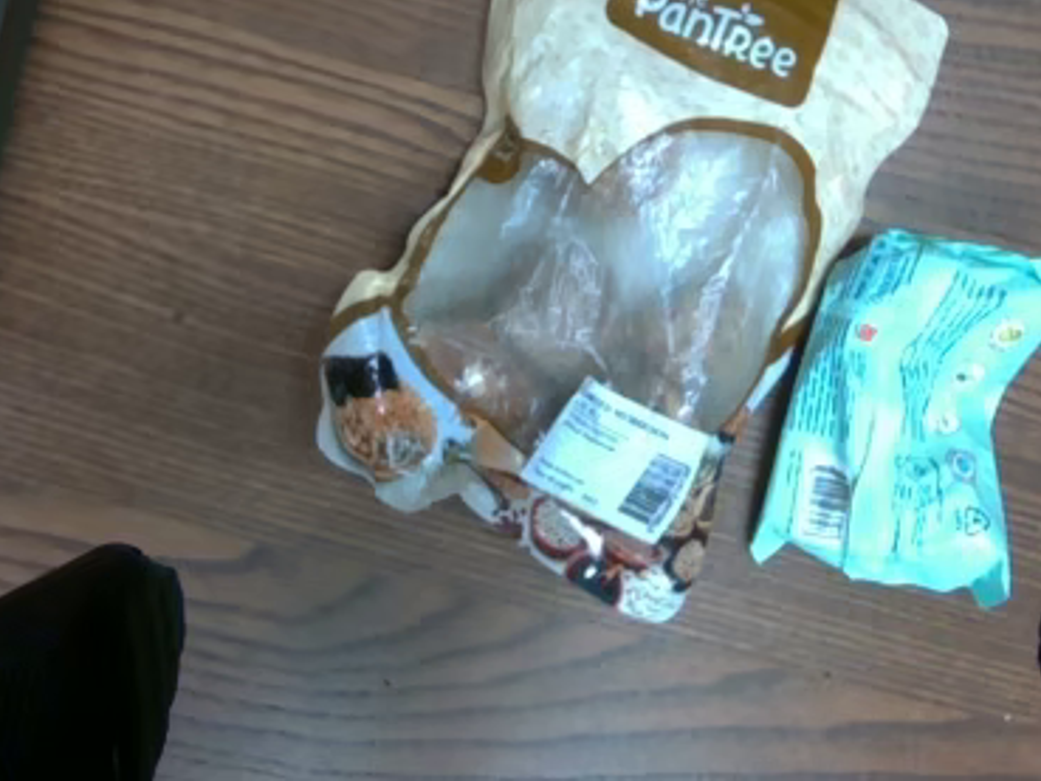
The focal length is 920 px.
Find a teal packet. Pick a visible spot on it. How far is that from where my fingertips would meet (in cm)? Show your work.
Where the fingertips would meet: at (595, 600), depth: about 9.5 cm
Teal packet: at (912, 415), depth: about 29.1 cm
Ahead = object depth - fingertip depth = 29.1 - 9.5 = 19.6 cm
Right of the fingertips: about 9.9 cm
Down from the fingertips: about 1.1 cm
Straight-line distance = sqrt(ahead^2 + right^2 + down^2) = sqrt(19.6^2 + 9.9^2 + 1.1^2) = 22.0 cm
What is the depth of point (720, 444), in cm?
29.1
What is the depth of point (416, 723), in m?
0.305
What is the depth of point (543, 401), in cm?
27.7
